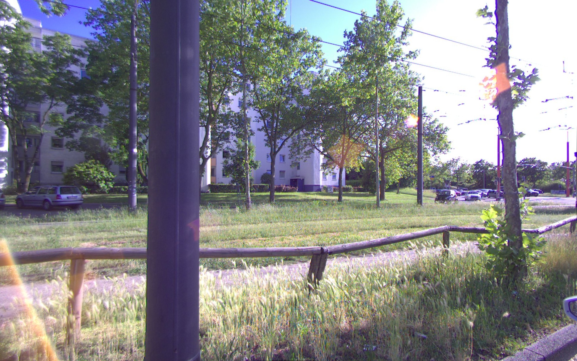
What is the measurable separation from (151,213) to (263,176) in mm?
35474

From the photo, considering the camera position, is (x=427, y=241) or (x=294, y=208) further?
(x=294, y=208)

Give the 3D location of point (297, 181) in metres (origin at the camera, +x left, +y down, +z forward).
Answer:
(-1.26, -0.18, 52.14)

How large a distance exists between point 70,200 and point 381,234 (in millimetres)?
18581

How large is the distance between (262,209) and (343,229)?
688cm

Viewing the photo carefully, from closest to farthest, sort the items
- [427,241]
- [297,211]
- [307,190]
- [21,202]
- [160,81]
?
[160,81] < [427,241] < [297,211] < [21,202] < [307,190]

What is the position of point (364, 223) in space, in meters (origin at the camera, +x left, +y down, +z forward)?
(-2.59, 1.36, 10.38)

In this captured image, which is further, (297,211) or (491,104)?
(297,211)

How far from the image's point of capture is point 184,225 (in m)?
9.64

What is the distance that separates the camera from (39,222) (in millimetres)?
9166

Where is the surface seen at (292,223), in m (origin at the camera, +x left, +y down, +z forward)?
(-0.07, 1.32, 9.90)

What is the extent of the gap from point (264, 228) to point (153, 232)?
3127mm

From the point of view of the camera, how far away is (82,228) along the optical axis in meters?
8.82

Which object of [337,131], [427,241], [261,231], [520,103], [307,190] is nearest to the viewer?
[520,103]

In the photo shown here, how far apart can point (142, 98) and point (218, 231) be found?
6.57m

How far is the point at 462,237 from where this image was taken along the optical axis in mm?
8309

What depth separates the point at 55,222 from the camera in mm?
9086

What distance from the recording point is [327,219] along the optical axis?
12050 millimetres

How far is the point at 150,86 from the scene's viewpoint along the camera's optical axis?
1806 mm

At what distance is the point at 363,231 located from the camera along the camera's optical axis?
882cm

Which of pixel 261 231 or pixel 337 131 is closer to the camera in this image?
pixel 261 231

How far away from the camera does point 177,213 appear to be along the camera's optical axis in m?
13.2

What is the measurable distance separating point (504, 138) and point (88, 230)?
9.97m
